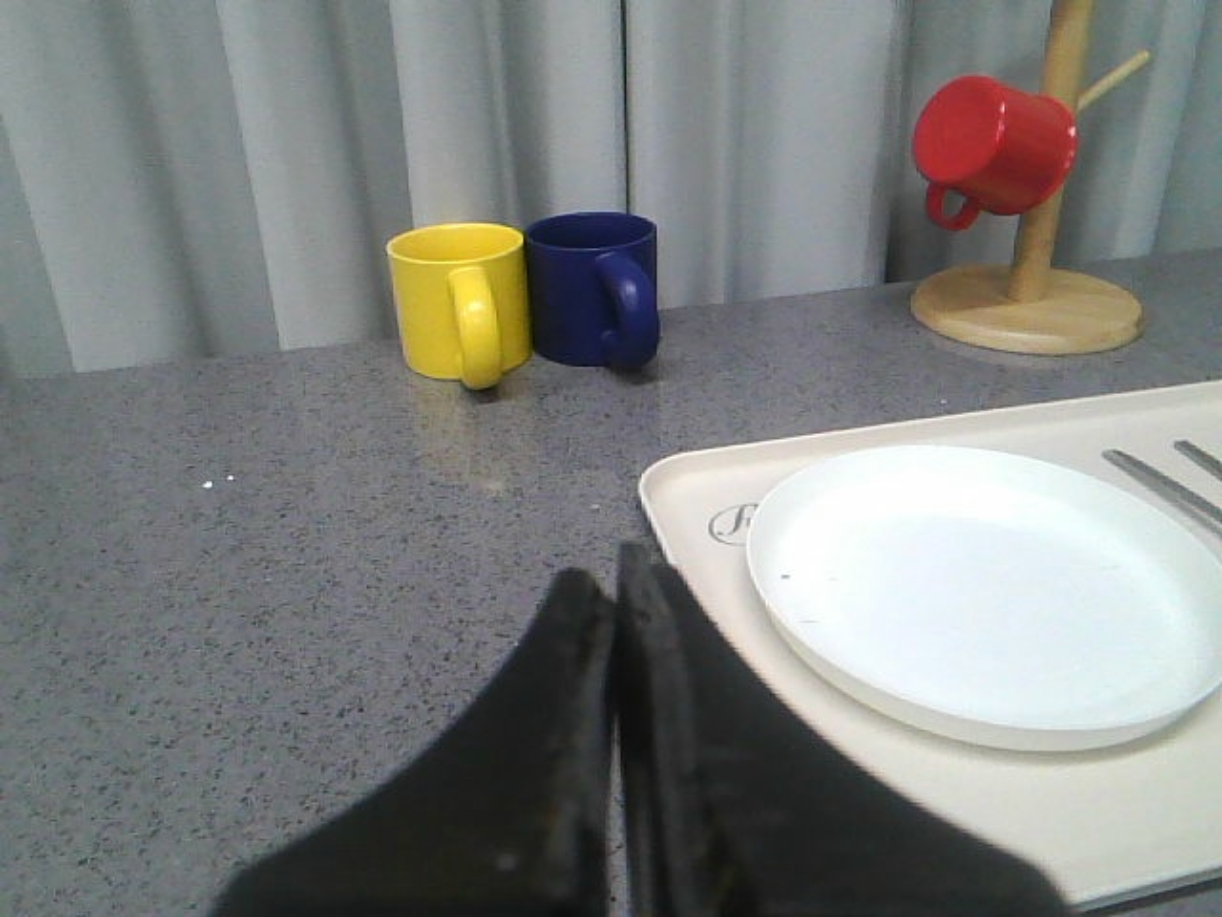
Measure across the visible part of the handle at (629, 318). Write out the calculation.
Real span ~ 7.0 cm
Edge pixels: (624, 255), (633, 367)
Span in the image = sqrt((633 - 624)**2 + (367 - 255)**2) = 112 px
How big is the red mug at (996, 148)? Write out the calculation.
Real span ~ 8.6 cm
Edge pixels: (980, 74), (1011, 212)
Span in the image = sqrt((1011 - 980)**2 + (212 - 74)**2) = 141 px
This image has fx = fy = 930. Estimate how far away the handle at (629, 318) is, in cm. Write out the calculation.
Distance = focal length * real span / span in the image = 930 * 7.0 / 112 = 58.1 cm
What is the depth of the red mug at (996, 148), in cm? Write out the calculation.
Distance = focal length * real span / span in the image = 930 * 8.6 / 141 = 56.7 cm
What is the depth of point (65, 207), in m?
0.603
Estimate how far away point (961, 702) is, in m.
0.339
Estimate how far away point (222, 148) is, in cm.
62.9
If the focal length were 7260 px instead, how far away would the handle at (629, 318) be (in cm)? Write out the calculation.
Distance = focal length * real span / span in the image = 7260 * 7.0 / 112 = 453.8 cm
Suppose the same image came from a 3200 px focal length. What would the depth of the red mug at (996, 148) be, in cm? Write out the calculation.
Distance = focal length * real span / span in the image = 3200 * 8.6 / 141 = 195.2 cm
